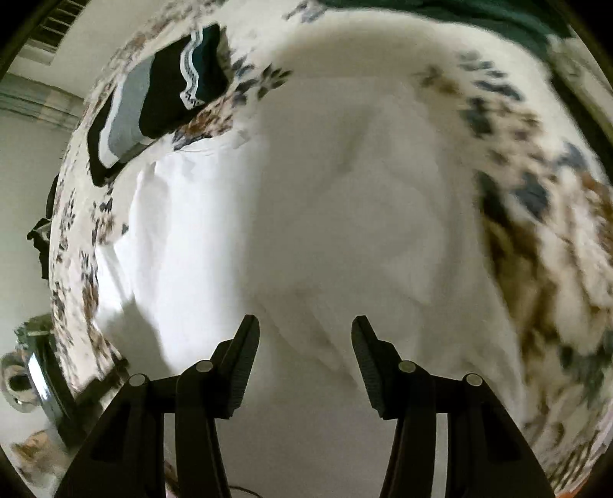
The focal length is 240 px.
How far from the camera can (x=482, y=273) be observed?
118 millimetres

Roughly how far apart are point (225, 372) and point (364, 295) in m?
0.100

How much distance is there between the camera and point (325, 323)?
0.150m

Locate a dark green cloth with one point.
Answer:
(479, 15)

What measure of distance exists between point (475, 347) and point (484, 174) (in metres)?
0.115

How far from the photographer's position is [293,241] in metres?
0.172

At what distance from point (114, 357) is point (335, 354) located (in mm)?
298

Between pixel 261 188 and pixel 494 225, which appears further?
pixel 261 188

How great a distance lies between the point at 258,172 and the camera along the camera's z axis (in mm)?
186

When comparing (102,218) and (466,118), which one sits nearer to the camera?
(466,118)

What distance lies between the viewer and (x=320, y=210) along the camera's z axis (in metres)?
0.164

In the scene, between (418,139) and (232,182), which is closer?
(418,139)

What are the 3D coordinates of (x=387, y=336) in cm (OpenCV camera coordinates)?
(4.9, 4.4, 12.3)

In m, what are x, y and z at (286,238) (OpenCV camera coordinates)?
(-0.012, -0.015, 0.175)

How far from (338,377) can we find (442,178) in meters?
0.153

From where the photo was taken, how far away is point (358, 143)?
0.155 m

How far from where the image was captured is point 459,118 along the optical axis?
121mm

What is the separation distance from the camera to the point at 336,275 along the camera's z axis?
0.516ft
